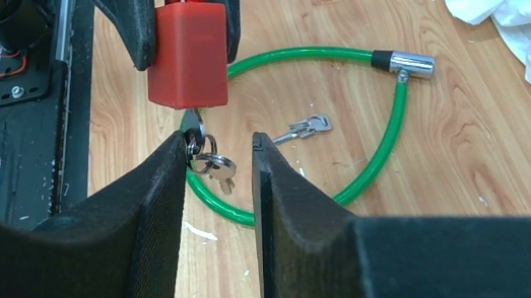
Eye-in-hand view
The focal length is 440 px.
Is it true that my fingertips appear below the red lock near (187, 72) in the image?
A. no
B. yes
B. yes
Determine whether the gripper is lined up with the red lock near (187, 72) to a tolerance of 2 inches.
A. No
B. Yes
B. Yes
